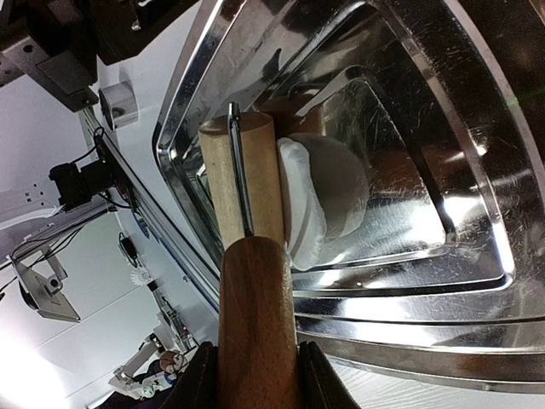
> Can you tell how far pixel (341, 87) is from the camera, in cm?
11.5 cm.
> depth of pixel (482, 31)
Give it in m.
0.063 m.
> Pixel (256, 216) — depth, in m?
0.155 m.
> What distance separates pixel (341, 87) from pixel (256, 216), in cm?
7.8 cm.
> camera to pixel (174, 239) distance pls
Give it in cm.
40.3 cm.
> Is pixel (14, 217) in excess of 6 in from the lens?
Yes.
